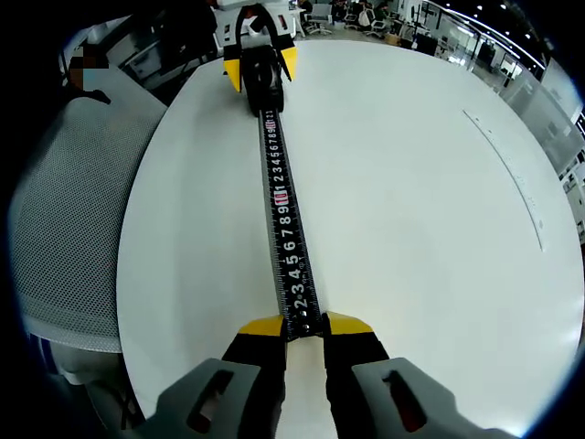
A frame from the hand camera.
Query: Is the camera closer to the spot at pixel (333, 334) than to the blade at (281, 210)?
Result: Yep.
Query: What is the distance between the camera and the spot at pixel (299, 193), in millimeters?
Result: 167 millimeters.
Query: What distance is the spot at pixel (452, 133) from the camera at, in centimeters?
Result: 19.7 centimeters.
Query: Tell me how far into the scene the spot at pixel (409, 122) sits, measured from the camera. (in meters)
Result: 0.204 meters.
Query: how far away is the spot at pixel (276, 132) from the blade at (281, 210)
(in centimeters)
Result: 9.3 centimeters.
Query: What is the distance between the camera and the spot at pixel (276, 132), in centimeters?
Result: 18.0 centimeters.
